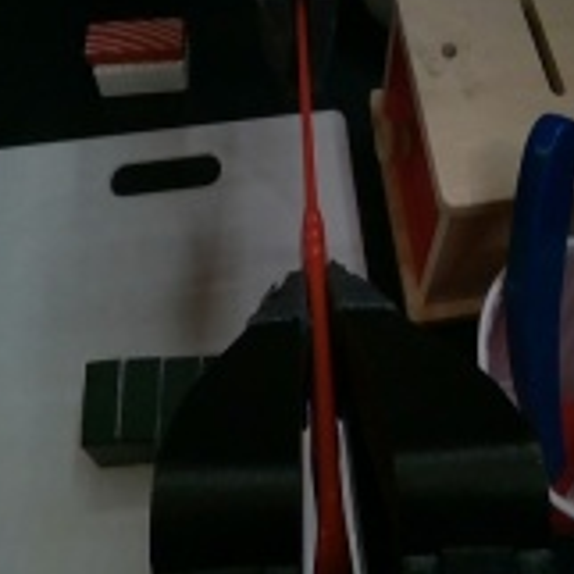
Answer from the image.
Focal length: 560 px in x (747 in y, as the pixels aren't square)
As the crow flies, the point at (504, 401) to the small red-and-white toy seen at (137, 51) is 381 millimetres.
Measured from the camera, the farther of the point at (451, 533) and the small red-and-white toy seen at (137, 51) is the small red-and-white toy seen at (137, 51).
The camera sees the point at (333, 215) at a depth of 379 millimetres.
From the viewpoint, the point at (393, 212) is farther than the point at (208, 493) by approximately 297 millimetres.
